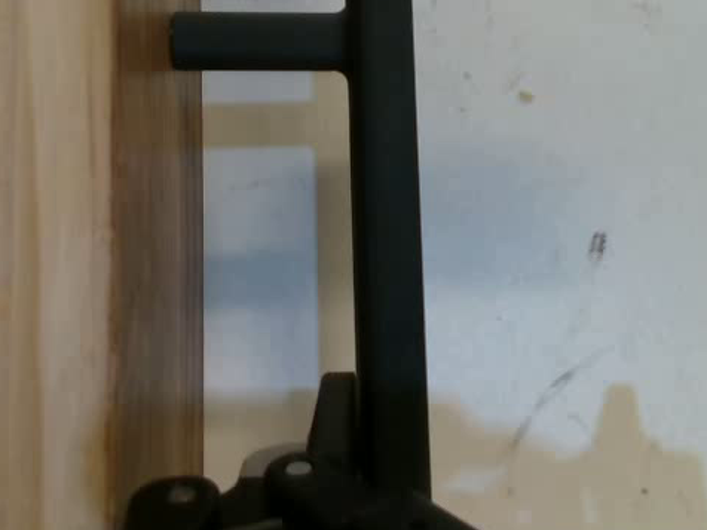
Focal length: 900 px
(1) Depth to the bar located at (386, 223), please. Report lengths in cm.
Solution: 17.5 cm
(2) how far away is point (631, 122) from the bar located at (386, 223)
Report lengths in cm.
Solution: 13.1 cm
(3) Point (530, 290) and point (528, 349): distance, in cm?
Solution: 1.8 cm
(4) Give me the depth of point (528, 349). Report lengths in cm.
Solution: 26.4 cm
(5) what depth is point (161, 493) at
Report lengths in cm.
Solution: 12.1 cm
